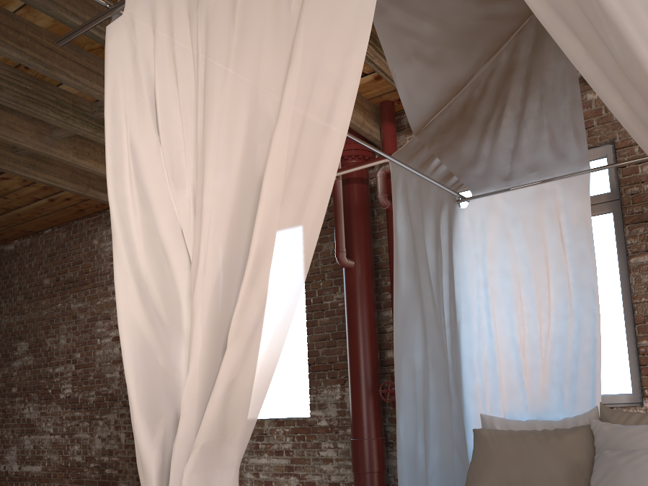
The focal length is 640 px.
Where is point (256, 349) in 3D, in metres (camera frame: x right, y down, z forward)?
(-0.14, 0.22, 1.34)

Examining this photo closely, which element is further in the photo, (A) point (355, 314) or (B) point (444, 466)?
(A) point (355, 314)

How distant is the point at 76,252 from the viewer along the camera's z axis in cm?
792

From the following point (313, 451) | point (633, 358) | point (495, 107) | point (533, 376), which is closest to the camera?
point (495, 107)

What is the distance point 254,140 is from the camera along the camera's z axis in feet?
4.61

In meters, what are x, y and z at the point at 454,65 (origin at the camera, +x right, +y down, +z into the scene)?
(0.54, -0.73, 2.70)

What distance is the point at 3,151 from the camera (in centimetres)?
582

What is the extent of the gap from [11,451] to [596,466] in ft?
25.6

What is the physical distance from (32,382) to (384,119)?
18.9 feet

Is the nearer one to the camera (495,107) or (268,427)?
(495,107)

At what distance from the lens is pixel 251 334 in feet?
4.33

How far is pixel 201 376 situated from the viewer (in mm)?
1347

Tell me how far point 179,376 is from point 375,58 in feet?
10.3

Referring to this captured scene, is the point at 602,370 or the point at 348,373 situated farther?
the point at 348,373

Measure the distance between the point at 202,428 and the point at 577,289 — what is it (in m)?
2.30

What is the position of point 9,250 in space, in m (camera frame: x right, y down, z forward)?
(-4.27, 0.12, 8.87)

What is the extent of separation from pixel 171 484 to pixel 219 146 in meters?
0.74

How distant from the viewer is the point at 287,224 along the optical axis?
131 centimetres

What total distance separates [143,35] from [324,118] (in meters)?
0.62

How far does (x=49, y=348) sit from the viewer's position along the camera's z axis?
26.1 ft

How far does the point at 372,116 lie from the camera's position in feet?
17.2

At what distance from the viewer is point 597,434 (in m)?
2.72

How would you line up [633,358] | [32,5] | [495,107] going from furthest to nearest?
1. [633,358]
2. [32,5]
3. [495,107]
